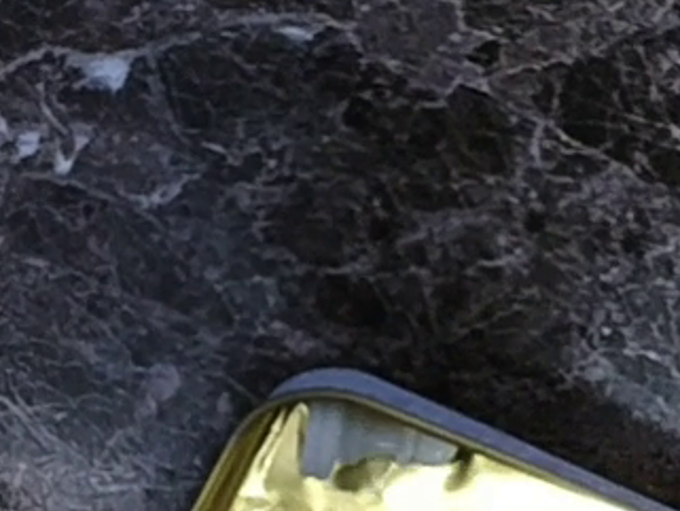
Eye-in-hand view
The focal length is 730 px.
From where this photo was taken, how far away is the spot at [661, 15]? Looks like 4.0 inches.
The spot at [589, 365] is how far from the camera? Its depth is about 4.5 inches.
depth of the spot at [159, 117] Looks like 4.5 inches.
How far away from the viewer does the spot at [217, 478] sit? About 4.3 inches from the camera.
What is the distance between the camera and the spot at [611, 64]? It's about 4.1 inches away.
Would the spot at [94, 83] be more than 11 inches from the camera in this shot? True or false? false
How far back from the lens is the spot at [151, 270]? About 4.7 inches from the camera.
